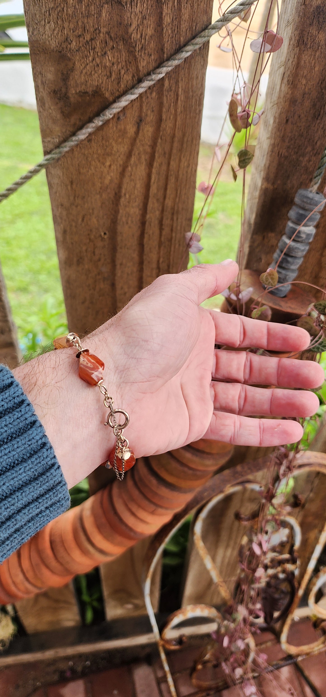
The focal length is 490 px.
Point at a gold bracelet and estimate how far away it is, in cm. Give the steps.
Pixel: (96, 378)
Edge pixels: (72, 332), (130, 468)
Span in pixels = √((130 - 72)² + (468 - 332)²) = 148 px
Real span ≈ 7.2 cm
Depth = focal length · real span / span in pixels = 490 · 7.2 / 148 = 23.8 cm
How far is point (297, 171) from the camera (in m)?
0.237
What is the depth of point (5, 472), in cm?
20.3
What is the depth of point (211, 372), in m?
0.285
